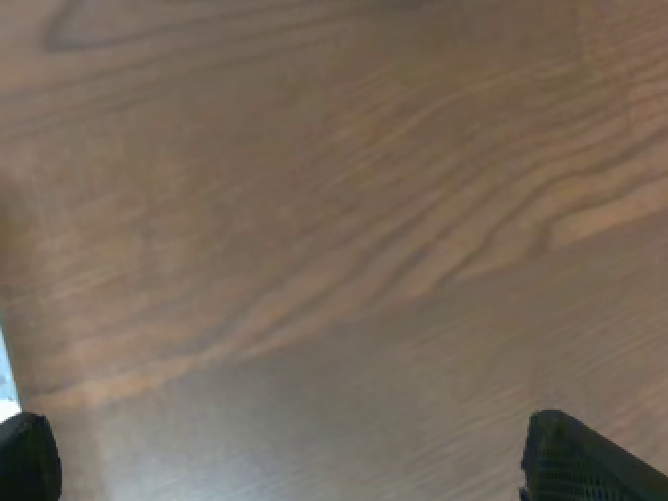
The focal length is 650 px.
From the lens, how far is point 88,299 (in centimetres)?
42.7

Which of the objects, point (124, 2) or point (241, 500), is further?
point (124, 2)

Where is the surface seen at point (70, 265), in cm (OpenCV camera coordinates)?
(-18.1, 1.0, 42.9)

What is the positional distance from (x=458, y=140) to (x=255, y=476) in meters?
0.263

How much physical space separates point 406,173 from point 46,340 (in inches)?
10.62

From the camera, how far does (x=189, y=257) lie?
1.424 feet

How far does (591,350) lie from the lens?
44.1 centimetres

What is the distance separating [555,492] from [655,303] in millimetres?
399

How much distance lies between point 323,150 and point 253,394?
0.172m

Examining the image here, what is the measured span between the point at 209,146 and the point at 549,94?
0.240 m

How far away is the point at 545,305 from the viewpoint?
1.452 feet

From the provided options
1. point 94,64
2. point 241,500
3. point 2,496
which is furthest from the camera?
point 94,64

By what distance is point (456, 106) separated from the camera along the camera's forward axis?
0.455m

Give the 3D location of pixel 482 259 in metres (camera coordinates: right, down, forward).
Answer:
(0.098, 0.006, 0.444)

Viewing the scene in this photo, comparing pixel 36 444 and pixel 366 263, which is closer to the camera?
pixel 36 444

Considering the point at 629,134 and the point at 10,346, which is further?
the point at 629,134

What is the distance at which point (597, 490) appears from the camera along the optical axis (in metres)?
0.079

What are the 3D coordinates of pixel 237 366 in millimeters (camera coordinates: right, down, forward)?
(-65, 77, 427)

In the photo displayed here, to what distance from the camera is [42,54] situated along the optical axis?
445 millimetres

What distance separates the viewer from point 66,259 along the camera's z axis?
0.429m

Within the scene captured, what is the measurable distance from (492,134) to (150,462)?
319mm

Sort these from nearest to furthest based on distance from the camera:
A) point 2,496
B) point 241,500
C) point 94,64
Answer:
point 2,496
point 241,500
point 94,64

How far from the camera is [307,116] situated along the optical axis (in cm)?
44.9
